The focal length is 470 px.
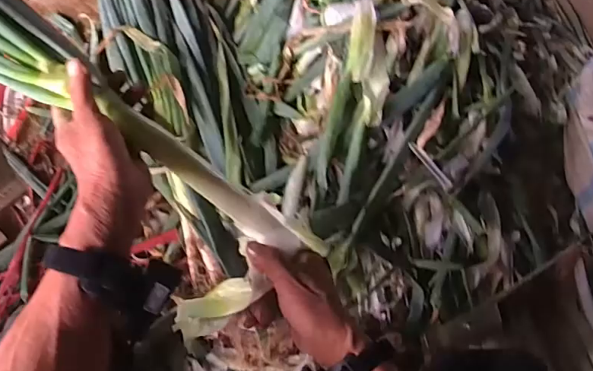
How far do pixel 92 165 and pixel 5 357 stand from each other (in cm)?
16.6

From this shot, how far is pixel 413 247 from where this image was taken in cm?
97.0

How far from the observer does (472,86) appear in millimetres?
1000

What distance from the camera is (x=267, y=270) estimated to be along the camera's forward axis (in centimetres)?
43.3

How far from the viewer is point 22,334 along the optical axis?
0.940 feet

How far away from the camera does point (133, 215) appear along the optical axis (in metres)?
0.356

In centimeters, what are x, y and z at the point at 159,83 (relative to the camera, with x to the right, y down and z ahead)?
(-28.3, -21.3, 92.5)

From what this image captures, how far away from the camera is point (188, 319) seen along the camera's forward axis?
1.515 feet

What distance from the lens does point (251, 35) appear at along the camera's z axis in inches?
41.48

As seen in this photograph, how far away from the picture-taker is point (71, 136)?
354mm

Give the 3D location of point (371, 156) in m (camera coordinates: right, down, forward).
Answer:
(0.156, -0.054, 0.951)

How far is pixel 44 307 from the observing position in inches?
11.73

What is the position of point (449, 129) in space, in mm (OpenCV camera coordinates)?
(337, -104, 967)
